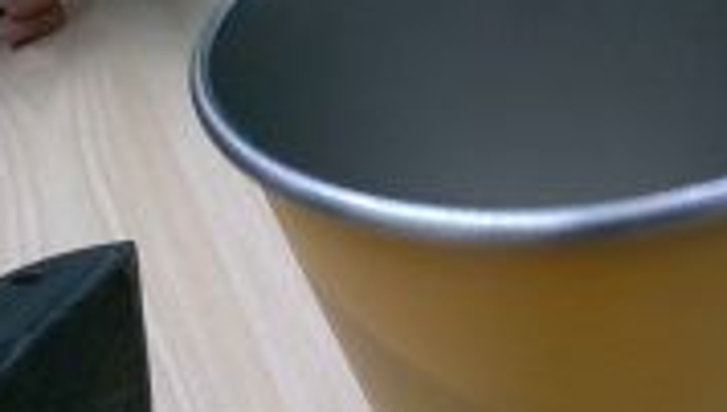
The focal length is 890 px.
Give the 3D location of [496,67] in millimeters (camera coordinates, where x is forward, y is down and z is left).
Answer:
(149, -24, -23)

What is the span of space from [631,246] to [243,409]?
153 mm

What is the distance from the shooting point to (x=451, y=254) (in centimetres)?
7.8

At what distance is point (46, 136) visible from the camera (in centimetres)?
32.8

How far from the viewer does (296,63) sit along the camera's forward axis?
4.98 inches

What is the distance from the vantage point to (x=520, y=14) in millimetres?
145

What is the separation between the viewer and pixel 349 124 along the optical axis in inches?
5.42

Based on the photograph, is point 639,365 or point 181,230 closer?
point 639,365

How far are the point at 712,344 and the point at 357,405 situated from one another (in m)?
0.128

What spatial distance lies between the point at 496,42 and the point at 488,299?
0.076m

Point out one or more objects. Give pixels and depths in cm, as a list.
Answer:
- cup [586,312]: 8.0 cm

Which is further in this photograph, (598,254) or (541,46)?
(541,46)

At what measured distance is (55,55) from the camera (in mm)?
380

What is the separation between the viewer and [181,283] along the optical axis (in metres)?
0.252

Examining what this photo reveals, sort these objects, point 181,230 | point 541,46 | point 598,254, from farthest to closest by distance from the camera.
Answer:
point 181,230 → point 541,46 → point 598,254

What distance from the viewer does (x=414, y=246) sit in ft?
0.261

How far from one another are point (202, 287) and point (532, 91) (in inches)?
5.04

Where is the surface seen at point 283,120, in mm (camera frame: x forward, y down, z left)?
(123, -12, 10)
